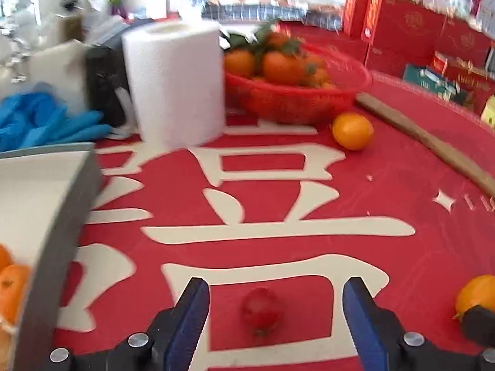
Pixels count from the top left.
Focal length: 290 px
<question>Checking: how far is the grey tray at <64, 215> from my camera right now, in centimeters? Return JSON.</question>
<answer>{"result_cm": 13.7}</answer>
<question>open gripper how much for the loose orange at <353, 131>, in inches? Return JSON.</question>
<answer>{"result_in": 1.5}</answer>
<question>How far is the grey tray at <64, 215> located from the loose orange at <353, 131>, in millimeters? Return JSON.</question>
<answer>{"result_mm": 226}</answer>
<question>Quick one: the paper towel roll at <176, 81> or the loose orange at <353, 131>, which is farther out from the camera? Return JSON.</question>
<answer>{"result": "loose orange"}</answer>
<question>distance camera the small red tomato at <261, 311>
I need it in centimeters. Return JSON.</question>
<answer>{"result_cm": 13.0}</answer>
